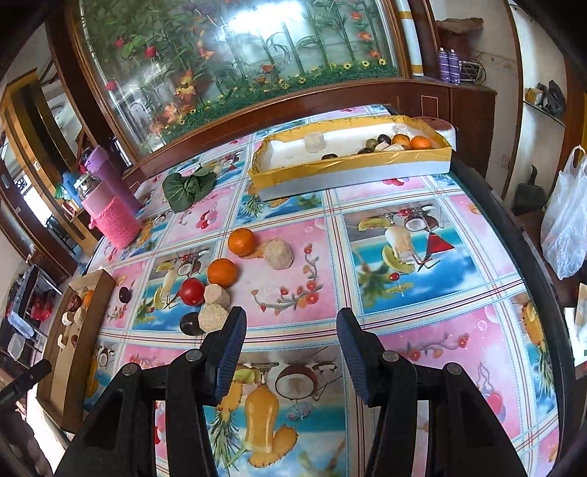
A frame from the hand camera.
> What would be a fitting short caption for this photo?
Gripper over a table of produce
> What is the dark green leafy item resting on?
The patterned tablecloth
> Please identify which of the gold-rimmed white box near (349, 165) and the surface at (378, 318) is nearest the camera.
The surface at (378, 318)
> What's the distance from my viewpoint to the surface at (158, 372)?
0.068 m
> Need to know the nearer one: the dark fruit near (190, 323) or the surface at (263, 396).
The surface at (263, 396)
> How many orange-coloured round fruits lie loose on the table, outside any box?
There are two.
> please estimate depth for the tomato near (192, 290)
0.223 m
